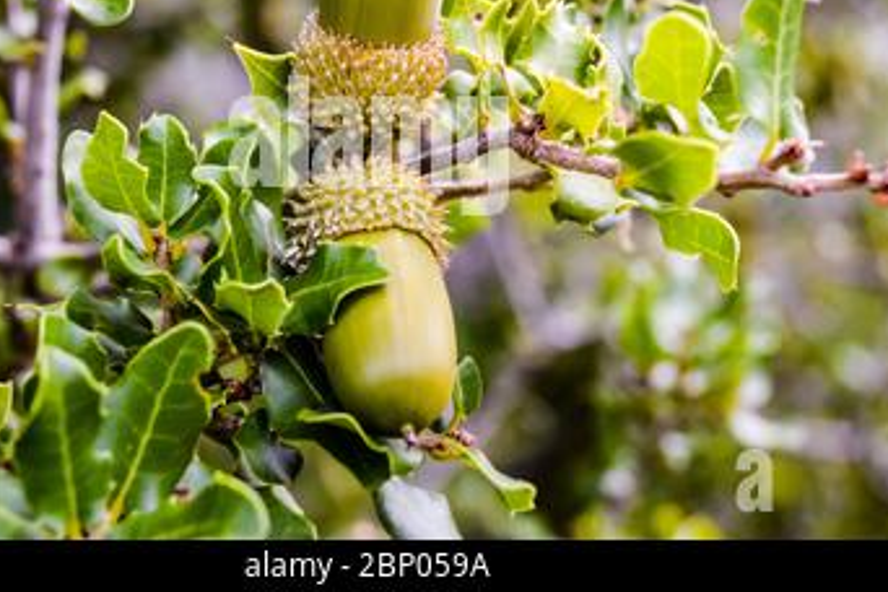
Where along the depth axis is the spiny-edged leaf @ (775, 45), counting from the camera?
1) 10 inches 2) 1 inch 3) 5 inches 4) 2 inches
1) 10 inches
